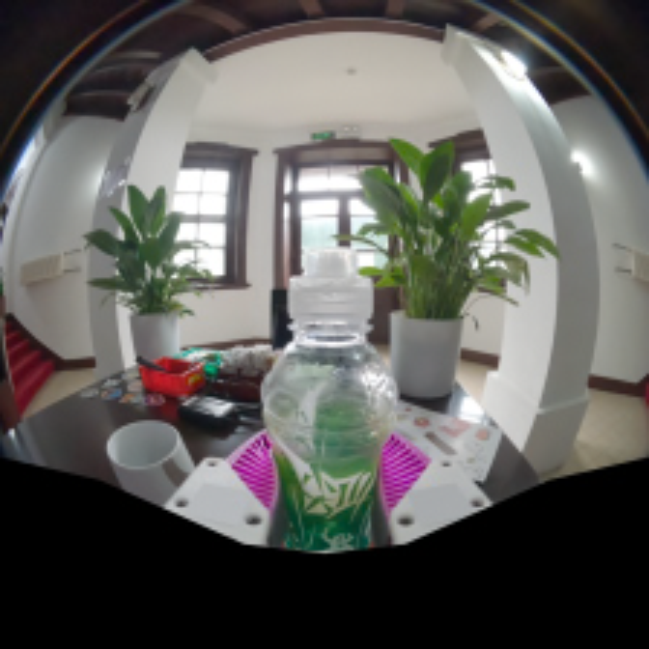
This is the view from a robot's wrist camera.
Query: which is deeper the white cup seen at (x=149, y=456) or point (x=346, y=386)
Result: The white cup seen at (x=149, y=456), it's more distant.
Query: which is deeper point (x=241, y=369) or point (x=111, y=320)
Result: Point (x=111, y=320), it's more distant.
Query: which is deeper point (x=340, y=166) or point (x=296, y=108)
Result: Point (x=340, y=166), it's more distant.
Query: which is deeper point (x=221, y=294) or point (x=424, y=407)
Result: Point (x=221, y=294), it's more distant.
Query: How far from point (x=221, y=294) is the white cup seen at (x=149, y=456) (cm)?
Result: Around 323 cm.
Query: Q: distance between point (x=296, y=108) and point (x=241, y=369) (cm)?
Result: The distance is about 344 cm.
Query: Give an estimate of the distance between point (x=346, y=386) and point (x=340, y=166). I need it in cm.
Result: Roughly 394 cm.
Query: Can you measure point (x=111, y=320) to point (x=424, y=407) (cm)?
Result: Looks like 149 cm.
